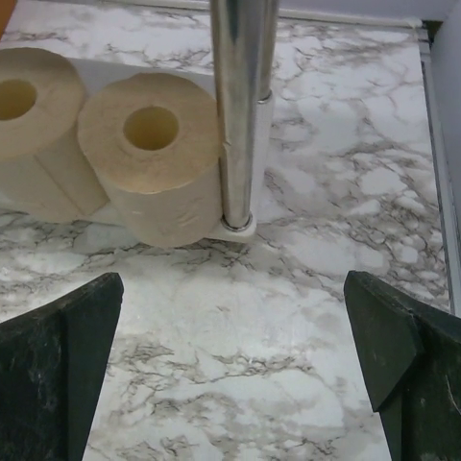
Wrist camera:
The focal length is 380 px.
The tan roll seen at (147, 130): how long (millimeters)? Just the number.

146

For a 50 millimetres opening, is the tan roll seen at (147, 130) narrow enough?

No

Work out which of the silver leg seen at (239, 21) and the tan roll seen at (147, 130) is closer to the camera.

silver leg

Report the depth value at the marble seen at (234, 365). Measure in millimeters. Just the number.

383

